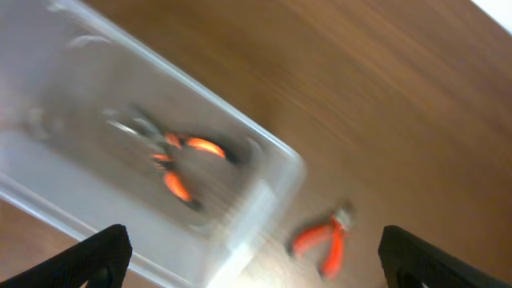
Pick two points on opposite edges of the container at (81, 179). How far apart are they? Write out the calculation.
True size ≈ 26.5 cm
Edge pixels: (59, 228), (170, 64)
Apparent size = √((170 - 59)² + (228 - 64)²) = 198 px
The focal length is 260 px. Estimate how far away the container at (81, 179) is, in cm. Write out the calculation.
Distance = focal length · true size / apparent size = 260 · 26.5 / 198 = 34.8 cm
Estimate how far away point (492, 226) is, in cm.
37.5
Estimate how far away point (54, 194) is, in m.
0.34
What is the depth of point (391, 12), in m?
0.34
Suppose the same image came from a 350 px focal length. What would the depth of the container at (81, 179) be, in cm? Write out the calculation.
Distance = focal length · true size / apparent size = 350 · 26.5 / 198 = 46.8 cm
